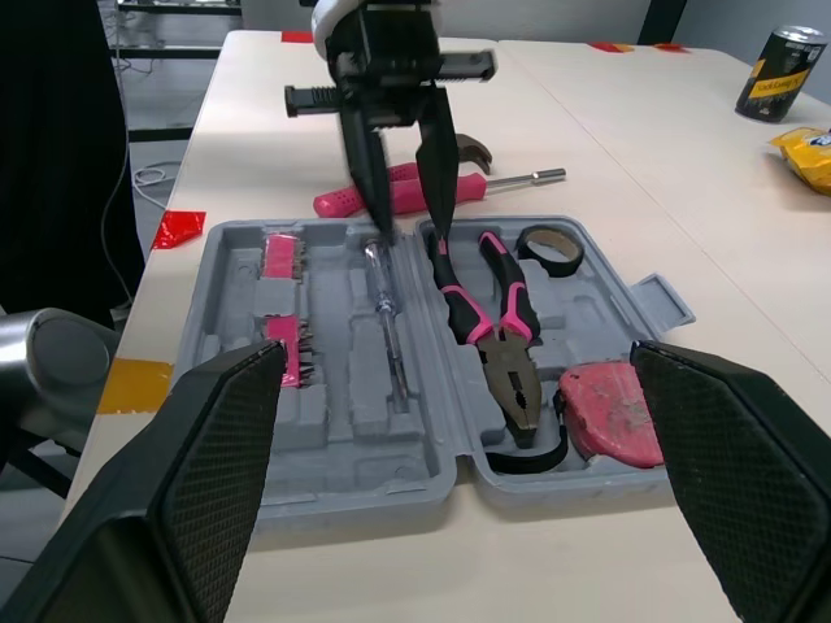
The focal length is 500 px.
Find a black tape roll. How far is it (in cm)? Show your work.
Position in the image: (558, 239)
Edge pixels: (522, 231), (580, 266)
Size in pixels = sqrt((580 - 522)^2 + (266 - 231)^2) = 68 px
Physical size ≈ 4.5 cm
Distance = focal length * physical size / size in pixels = 500 * 4.5 / 68 = 33.1 cm
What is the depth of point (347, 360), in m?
0.254
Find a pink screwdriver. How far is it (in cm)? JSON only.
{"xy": [339, 204], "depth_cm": 36.4}
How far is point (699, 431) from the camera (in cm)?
7.9
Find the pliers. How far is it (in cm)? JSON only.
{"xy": [503, 344], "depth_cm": 26.3}
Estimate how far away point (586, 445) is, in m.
0.227
